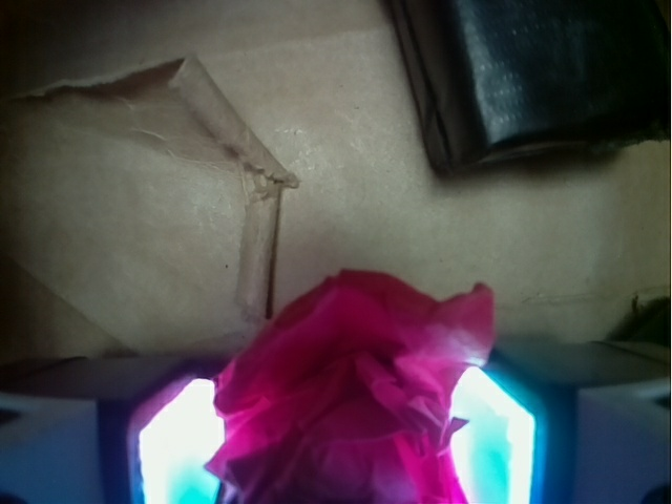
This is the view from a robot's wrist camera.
**how far is pixel column 376, row 116 from pixel column 40, row 76 in real life**
Approximately 70 mm.

**Is pixel column 125, row 242 less than 170 mm away from where the picture was taken? True or false?**
True.

**Measure the straight-line distance from pixel column 397, row 66 to pixel column 18, row 190.**
Approximately 81 mm.

**What's the camera's distance to pixel column 214, row 269?**
Approximately 68 mm.

**What's the camera's distance to pixel column 18, row 190?**
Approximately 67 mm.

**Measure the straight-line distance from pixel column 440, row 271 to pixel column 125, row 242.**
Approximately 63 mm.

